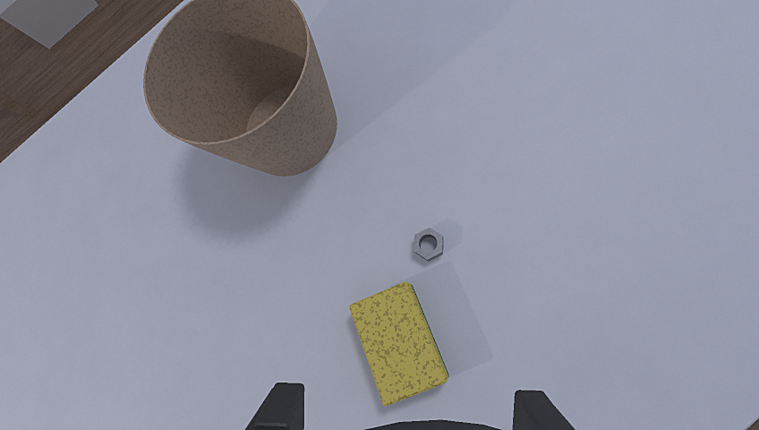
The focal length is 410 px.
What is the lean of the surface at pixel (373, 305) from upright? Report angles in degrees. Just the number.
90
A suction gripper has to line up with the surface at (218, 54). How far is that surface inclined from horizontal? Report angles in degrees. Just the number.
81
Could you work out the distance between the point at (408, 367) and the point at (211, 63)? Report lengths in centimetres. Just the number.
33
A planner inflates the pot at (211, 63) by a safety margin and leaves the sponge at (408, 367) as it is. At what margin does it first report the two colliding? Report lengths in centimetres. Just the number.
14
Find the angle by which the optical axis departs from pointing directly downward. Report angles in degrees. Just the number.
19
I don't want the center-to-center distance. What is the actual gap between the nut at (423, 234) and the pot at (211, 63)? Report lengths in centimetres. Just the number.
13
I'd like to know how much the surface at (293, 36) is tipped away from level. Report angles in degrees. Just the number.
82
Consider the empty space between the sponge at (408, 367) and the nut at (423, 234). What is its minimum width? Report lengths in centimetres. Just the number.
3
